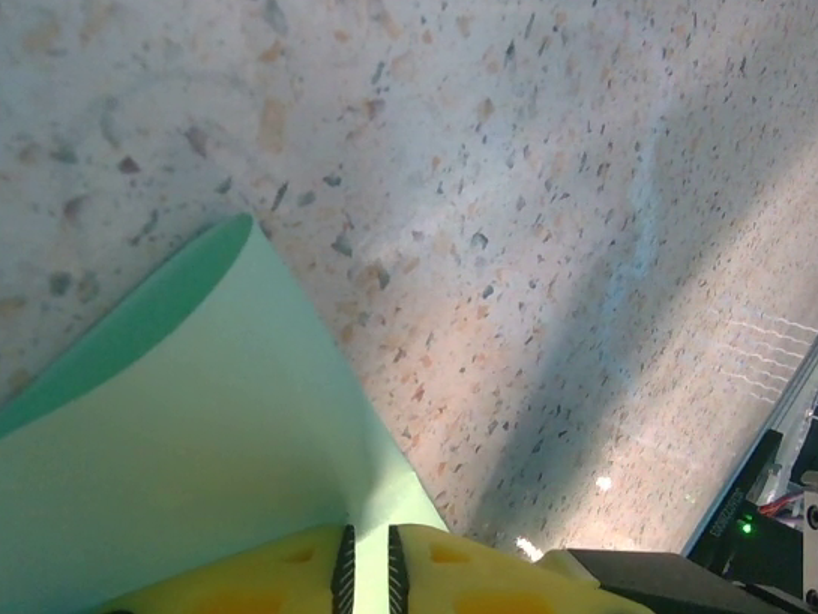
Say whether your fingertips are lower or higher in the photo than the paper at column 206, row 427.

In the photo, the fingertips appear lower than the paper at column 206, row 427.

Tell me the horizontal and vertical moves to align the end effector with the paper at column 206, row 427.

1.8 cm to the left and 3.5 cm up, roughly.

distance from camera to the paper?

I'd estimate 6.4 cm.

